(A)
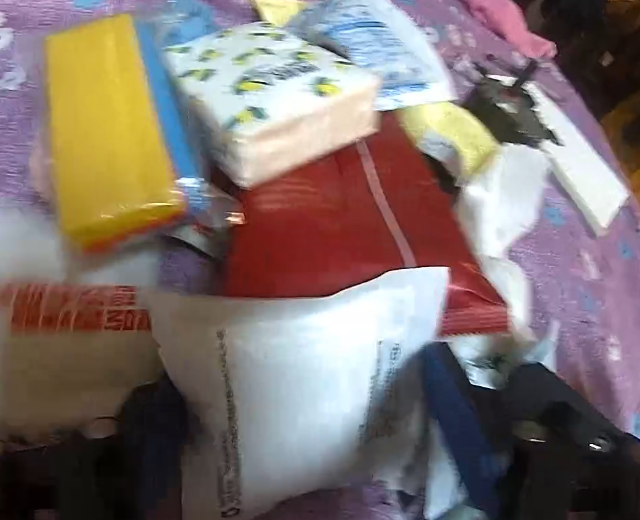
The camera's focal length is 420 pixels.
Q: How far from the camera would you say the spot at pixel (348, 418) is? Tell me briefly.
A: I'd estimate 0.100 m.
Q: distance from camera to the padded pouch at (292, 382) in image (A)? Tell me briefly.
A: Approximately 0.088 m.
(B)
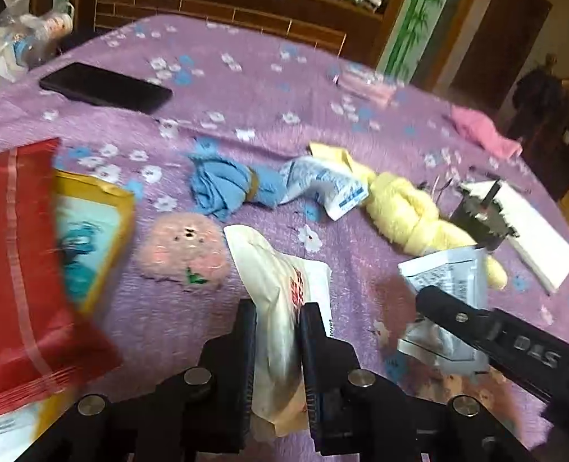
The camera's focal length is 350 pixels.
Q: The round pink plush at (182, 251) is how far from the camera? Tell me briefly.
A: That's 0.199 m.
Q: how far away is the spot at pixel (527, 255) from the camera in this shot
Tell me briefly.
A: Estimated at 0.342 m.
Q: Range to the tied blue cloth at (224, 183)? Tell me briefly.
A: 0.249 m, roughly.
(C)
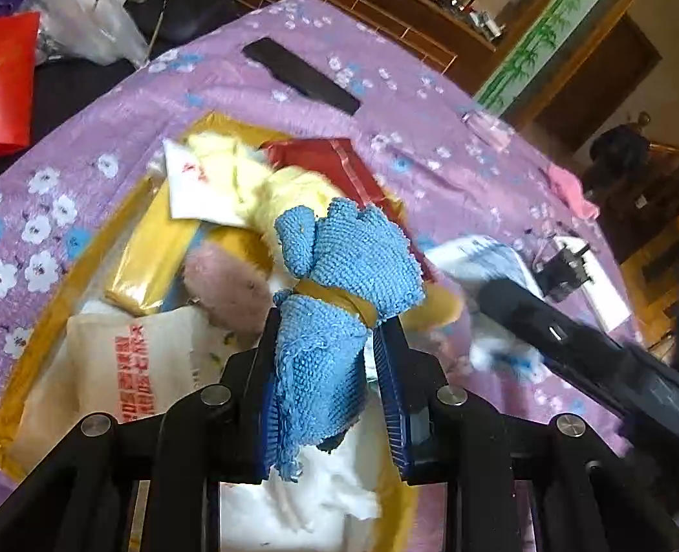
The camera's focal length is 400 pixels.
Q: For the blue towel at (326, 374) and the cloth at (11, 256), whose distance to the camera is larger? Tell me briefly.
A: The cloth, I'd say.
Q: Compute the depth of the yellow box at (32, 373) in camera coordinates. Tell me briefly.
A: The yellow box at (32, 373) sits about 0.135 m away.
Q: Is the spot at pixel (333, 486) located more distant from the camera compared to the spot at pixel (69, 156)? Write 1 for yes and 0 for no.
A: 0
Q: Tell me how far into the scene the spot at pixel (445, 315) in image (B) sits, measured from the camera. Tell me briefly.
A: The depth is 0.172 m.
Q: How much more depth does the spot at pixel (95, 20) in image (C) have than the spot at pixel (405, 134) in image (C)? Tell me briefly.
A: By about 0.123 m.
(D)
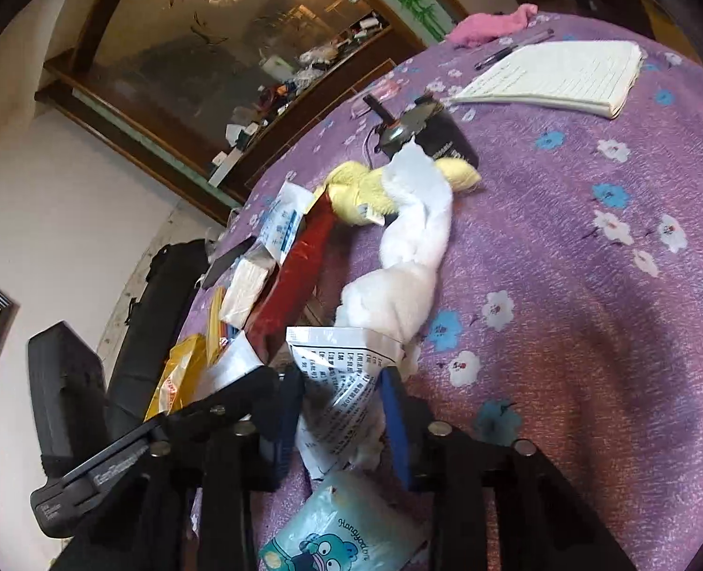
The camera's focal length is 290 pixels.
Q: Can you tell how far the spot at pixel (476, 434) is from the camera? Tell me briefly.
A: The depth is 0.097 m.
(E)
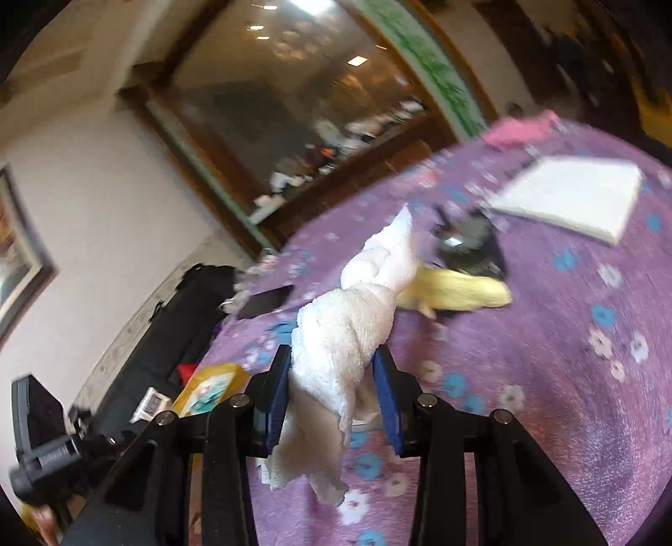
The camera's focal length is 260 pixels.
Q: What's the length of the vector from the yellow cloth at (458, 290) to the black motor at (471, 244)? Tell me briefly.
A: I get 0.040 m.
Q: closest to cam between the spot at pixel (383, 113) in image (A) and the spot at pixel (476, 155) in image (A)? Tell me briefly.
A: The spot at pixel (383, 113) in image (A).
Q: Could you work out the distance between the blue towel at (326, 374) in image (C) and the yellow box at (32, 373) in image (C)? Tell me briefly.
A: Straight line: 0.139 m.
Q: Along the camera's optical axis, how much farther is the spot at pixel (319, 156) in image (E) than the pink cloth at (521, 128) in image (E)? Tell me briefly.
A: Roughly 0.879 m.
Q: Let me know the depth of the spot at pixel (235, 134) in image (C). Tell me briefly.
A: 0.302 m.
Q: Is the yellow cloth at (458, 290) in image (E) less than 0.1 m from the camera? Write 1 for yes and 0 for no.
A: 0
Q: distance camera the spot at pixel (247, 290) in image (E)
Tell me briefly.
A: Maybe 1.284 m.
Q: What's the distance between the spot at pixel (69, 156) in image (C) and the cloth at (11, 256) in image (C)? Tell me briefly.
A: Just about 0.090 m.
